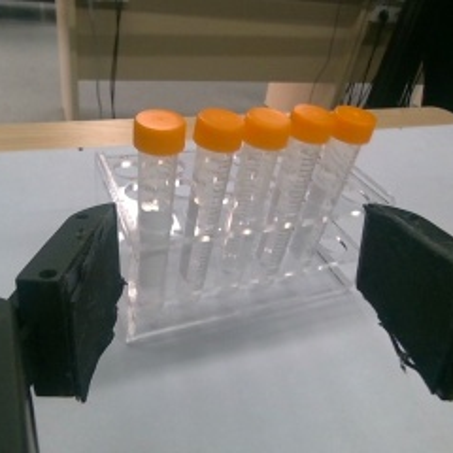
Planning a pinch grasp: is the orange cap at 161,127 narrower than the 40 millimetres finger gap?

Yep

